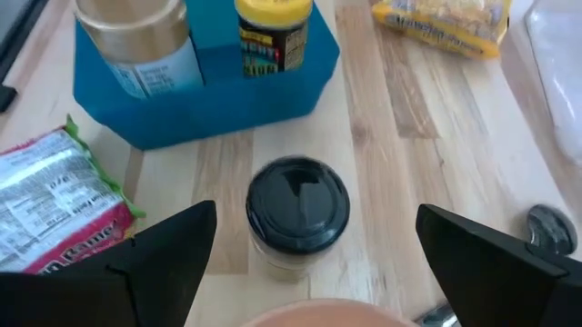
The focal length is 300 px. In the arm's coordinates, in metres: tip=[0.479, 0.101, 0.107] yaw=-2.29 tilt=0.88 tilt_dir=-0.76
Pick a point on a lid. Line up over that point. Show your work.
Lid: pixel (297, 199)
Spot straight below the gripper: (316, 224)
Error right in the image: about -0.008 m
Error up in the image: about 0.010 m
Image right, in the arm's axes = (cos(yaw), sin(yaw)) = (cos(-2.29), sin(-2.29)) = (-0.659, -0.752)
Image up, in the arm's axes = (-sin(yaw), cos(yaw)) = (0.752, -0.659)
Move = error right * image right + error up * image up = -0.008 * (-0.659, -0.752) + 0.010 * (0.752, -0.659) = (0.013, -0.001) m
Goal = tip + move = (0.479, 0.101) + (0.013, -0.001) = (0.492, 0.100) m
Length of the move = sqrt(0.013^2 + (-0.001)^2) = 0.013 m
Lined up already (within 0.02 m)? 0.013 < 0.02, so yes
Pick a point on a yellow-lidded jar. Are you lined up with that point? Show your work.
Yellow-lidded jar: pixel (271, 18)
Spot straight below the gripper: (316, 224)
Error right in the image: about -0.023 m
Error up in the image: about 0.126 m
Image right, in the arm's axes = (cos(yaw), sin(yaw)) = (cos(-2.29), sin(-2.29)) = (-0.659, -0.752)
Image up, in the arm's axes = (-sin(yaw), cos(yaw)) = (0.752, -0.659)
Move = error right * image right + error up * image up = -0.023 * (-0.659, -0.752) + 0.126 * (0.752, -0.659) = (0.110, -0.066) m
Goal = tip + move = (0.479, 0.101) + (0.110, -0.066) = (0.589, 0.035) m
Length of the move = sqrt(0.110^2 + (-0.066)^2) = 0.128 m
Lined up (within 0.02 m)? 0.128 >= 0.02, so no
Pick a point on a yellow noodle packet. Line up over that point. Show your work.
Yellow noodle packet: pixel (461, 25)
Spot straight below the gripper: (316, 224)
Error right in the image: about 0.160 m
Error up in the image: about 0.225 m
Image right, in the arm's axes = (cos(yaw), sin(yaw)) = (cos(-2.29), sin(-2.29)) = (-0.659, -0.752)
Image up, in the arm's axes = (-sin(yaw), cos(yaw)) = (0.752, -0.659)
Move = error right * image right + error up * image up = 0.160 * (-0.659, -0.752) + 0.225 * (0.752, -0.659) = (0.064, -0.269) m
Goal = tip + move = (0.479, 0.101) + (0.064, -0.269) = (0.543, -0.168) m
Length of the move = sqrt(0.064^2 + (-0.269)^2) = 0.277 m
Lined up already (within 0.02 m)? 0.277 >= 0.02, so no
